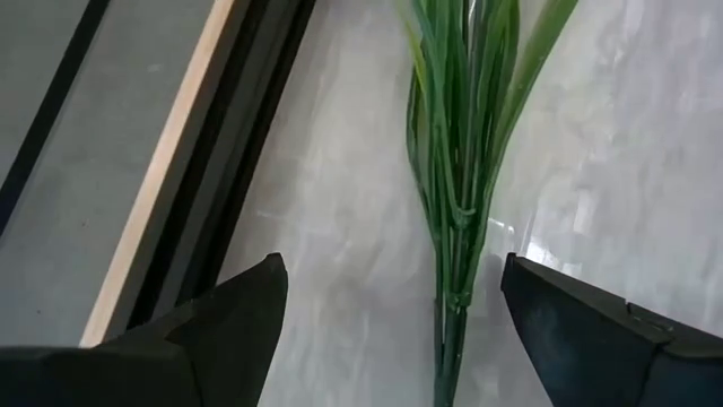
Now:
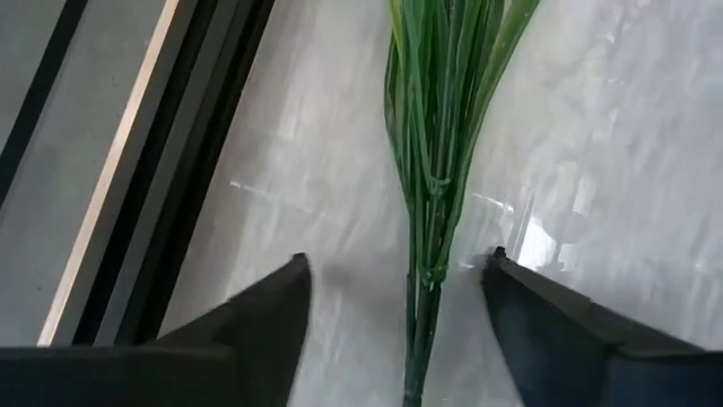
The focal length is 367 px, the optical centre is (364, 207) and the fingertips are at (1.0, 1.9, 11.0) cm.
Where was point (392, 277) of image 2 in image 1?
[418, 299]
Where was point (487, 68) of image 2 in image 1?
[504, 107]
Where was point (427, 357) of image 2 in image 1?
[453, 375]
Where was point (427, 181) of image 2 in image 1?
[453, 211]
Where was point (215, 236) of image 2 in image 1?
[244, 262]
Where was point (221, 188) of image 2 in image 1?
[250, 220]
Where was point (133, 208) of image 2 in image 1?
[174, 233]
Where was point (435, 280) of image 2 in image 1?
[461, 305]
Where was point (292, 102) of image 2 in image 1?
[318, 137]
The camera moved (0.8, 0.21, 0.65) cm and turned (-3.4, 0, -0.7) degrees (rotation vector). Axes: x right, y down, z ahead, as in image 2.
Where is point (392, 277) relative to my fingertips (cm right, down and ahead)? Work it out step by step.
Match in image 1: (418, 299)
Lens distortion: small
With the camera's turn undone = (418, 299) rotated by (3.4, 0, 0.7) degrees = (416, 277)
Shift in x = 416 - 392 = 24 px
Pixels from centre = 416 - 364 = 52 px
Depth = (focal length * move right - pixels from centre * move ahead) / shift = (367 * 0.8 - 52 * 0.65) / 24 = (293.6 - 33.8) / 24 = 259.8 / 24 = 10.8 cm
Right of the camera = (x - centre x) * depth / focal length = (392 - 364) * 10.8 / 367 = 0.8 cm
Down from the camera = (y - centre y) * depth / focal length = (277 - 207) * 10.8 / 367 = 2.1 cm
Offset = (right, down, depth) - fingertips = (0.8, 2.1, 10.8) - (1.0, 1.9, 11.0) = (-0.2, 0.2, -0.2) cm
Would the fingertips close on that exact spot? yes
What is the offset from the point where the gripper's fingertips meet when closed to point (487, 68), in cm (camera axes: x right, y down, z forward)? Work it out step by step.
Match in image 1: (504, 107)
Lens distortion: small
With the camera's turn undone = (504, 107) rotated by (3.4, 0, 0.7) degrees = (508, 85)
Shift in x = 508 - 487 = 21 px
Pixels from centre = 508 - 364 = 144 px
Depth = (focal length * move right - pixels from centre * move ahead) / shift = (367 * 0.8 - 144 * 0.65) / 21 = (293.6 - 93.6) / 21 = 200 / 21 = 9.5 cm
Right of the camera = (x - centre x) * depth / focal length = (487 - 364) * 9.5 / 367 = 3.2 cm
Down from the camera = (y - centre y) * depth / focal length = (68 - 207) * 9.5 / 367 = -3.6 cm
Offset = (right, down, depth) - fingertips = (3.2, -3.6, 9.5) - (1.0, 1.9, 11.0) = (2.2, -5.5, -1.5) cm
Would the fingertips close on that exact spot? no
